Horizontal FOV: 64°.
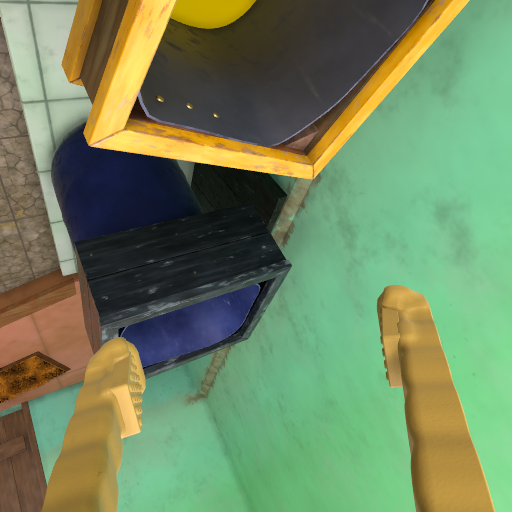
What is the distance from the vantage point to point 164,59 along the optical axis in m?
0.666

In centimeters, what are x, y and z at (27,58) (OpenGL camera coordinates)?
(-61.4, 53.1, -110.8)

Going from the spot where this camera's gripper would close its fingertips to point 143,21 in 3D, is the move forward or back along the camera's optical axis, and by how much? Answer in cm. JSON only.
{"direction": "forward", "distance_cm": 25.4}

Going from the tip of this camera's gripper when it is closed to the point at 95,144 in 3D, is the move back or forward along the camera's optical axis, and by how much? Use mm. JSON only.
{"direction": "forward", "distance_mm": 350}

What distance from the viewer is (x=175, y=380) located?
315.5 cm

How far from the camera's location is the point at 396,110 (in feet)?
3.138

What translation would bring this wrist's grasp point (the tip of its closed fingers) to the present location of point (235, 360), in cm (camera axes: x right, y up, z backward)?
(-11.7, -55.6, -215.9)

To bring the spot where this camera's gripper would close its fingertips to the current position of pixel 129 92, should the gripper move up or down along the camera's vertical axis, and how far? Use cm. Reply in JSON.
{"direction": "up", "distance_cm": 22.6}

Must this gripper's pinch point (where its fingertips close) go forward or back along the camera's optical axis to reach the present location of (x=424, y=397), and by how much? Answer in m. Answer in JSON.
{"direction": "back", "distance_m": 0.074}

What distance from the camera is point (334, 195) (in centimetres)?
122.4

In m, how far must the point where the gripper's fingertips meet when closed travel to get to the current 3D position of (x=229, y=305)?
1.304

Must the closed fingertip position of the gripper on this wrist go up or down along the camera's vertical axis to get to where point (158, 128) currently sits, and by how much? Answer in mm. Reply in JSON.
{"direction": "up", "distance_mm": 210}

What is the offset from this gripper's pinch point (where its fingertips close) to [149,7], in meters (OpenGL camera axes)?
(-0.108, 0.285, -0.246)

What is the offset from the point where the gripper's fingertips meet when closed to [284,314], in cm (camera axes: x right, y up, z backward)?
(11.5, -20.5, -151.4)

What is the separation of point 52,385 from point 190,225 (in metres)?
2.258

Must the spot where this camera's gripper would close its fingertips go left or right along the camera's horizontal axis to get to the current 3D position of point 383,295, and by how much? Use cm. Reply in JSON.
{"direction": "right", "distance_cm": 4.7}

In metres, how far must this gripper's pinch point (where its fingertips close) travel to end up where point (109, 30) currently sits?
0.486

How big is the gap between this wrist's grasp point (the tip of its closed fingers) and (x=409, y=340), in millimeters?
64

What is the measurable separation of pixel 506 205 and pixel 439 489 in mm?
861

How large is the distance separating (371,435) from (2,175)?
154.0cm
